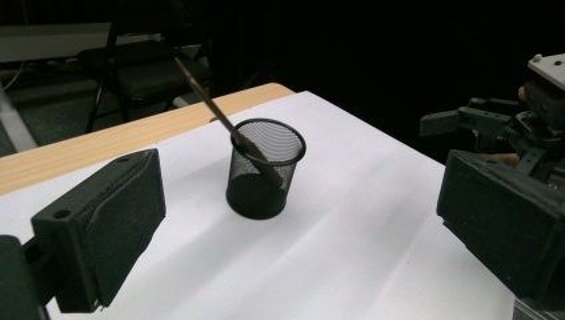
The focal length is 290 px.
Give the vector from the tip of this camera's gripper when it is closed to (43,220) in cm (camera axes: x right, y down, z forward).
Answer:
(-5.6, 1.0, -5.6)

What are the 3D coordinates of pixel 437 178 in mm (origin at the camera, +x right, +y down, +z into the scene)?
(288, 33, 533)

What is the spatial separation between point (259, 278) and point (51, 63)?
2.042 m

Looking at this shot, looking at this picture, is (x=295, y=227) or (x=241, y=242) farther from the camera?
(x=295, y=227)

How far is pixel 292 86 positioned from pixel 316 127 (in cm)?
103.4

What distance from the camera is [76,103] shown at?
155.9 centimetres

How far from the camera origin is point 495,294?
35.9 centimetres

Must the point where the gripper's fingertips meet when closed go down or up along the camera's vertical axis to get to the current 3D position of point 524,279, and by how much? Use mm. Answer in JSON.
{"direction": "down", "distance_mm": 26}

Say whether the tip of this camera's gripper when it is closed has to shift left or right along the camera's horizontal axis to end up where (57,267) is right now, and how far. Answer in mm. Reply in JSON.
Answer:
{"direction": "left", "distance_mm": 56}

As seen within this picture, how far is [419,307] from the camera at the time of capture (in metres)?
0.324

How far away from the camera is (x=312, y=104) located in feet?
2.156

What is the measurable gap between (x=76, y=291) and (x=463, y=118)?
36.1 cm

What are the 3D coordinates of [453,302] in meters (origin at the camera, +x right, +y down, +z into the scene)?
(0.202, 0.167, 0.338)

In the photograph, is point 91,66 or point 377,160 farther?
point 91,66

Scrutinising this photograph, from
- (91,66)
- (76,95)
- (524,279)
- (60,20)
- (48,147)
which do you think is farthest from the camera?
(76,95)

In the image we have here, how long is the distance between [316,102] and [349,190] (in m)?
0.285

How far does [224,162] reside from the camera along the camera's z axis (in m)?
0.448

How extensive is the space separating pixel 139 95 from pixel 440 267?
3.270ft

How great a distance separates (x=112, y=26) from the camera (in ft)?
2.705

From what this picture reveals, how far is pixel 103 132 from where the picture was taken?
1.552 feet

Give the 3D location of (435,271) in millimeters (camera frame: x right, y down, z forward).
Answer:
(195, 142, 367)

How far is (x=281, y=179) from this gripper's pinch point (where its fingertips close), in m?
0.228

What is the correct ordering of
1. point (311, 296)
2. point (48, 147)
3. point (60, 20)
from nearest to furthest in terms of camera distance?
1. point (311, 296)
2. point (48, 147)
3. point (60, 20)

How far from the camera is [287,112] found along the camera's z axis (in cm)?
60.4

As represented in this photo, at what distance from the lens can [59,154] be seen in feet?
1.366

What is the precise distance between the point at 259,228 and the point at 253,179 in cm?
7.2

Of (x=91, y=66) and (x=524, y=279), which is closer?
(x=524, y=279)
